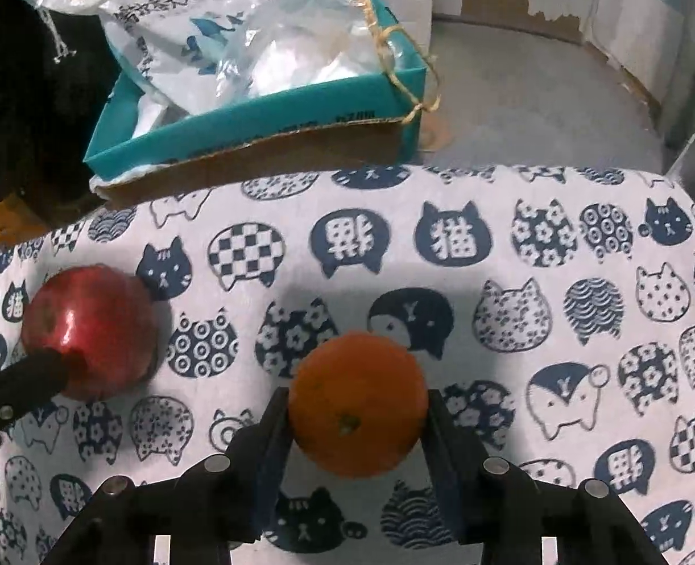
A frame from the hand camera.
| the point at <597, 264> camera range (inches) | 6.1 |
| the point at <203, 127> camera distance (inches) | 10.9 |
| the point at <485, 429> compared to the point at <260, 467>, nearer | point at <260, 467> |
